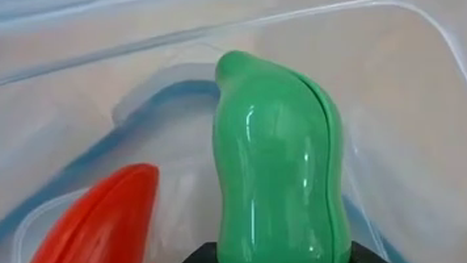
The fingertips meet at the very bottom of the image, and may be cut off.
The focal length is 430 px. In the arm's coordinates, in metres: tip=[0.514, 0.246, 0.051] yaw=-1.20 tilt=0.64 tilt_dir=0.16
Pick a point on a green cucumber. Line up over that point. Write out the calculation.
Green cucumber: pixel (278, 196)
Going straight down, the gripper lands at: (279, 261)
Gap right in the picture ≈ -0.008 m
Gap up in the picture ≈ 0.008 m
Picture right, in the arm's axes = (cos(yaw), sin(yaw)) = (cos(-1.20), sin(-1.20)) = (0.362, -0.932)
Picture up, in the arm's axes = (-sin(yaw), cos(yaw)) = (0.932, 0.362)
Move = gap right × picture right + gap up × picture up = -0.008 × (0.362, -0.932) + 0.008 × (0.932, 0.362) = (0.005, 0.010) m
New position = tip + move = (0.514, 0.246) + (0.005, 0.010) = (0.519, 0.256) m
Distance to move = √(0.005² + 0.010²) = 0.011 m
Already lined up (within 0.02 m)? 0.011 < 0.02, so yes
